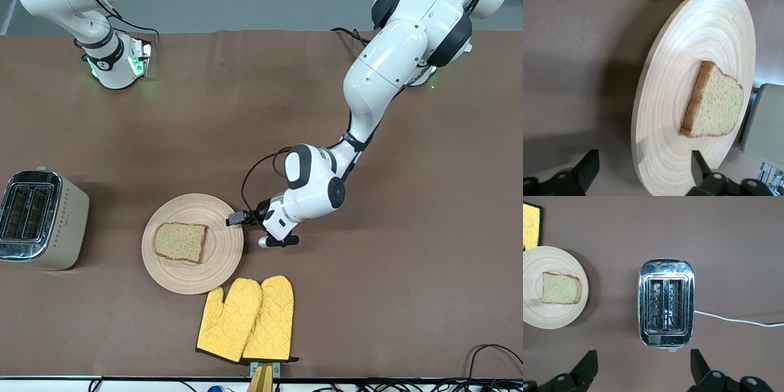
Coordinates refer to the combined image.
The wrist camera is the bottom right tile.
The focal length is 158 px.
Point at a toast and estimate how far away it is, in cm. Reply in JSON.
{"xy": [561, 288], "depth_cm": 58.4}
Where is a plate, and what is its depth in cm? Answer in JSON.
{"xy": [539, 314], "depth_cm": 60.1}
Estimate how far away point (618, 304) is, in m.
0.616
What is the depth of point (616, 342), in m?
0.628
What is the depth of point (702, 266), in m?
0.599
